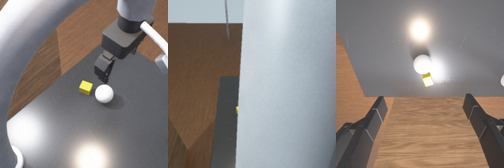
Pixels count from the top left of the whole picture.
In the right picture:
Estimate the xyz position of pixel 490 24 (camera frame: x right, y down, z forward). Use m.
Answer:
(0.189, -0.160, 0.252)

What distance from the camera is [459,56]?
302mm

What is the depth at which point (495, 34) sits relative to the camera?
26.6 cm

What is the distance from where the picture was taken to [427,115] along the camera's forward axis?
74.9 centimetres

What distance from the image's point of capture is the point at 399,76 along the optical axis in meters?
0.34

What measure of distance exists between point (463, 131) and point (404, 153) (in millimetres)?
398

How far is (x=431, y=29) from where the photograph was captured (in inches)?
10.25

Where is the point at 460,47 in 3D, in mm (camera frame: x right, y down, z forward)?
(124, -109, 287)

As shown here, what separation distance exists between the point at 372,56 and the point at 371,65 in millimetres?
34

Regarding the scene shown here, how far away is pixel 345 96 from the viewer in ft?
4.63

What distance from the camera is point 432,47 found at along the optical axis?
286 millimetres

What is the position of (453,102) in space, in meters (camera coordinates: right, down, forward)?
(0.308, 0.164, 0.869)

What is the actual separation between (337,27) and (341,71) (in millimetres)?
1171

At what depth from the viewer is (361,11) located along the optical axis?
23.9cm

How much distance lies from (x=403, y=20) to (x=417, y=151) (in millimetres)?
621

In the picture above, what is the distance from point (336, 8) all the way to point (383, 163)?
2.122 ft

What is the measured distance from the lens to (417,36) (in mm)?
269

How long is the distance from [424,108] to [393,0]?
2.330 feet
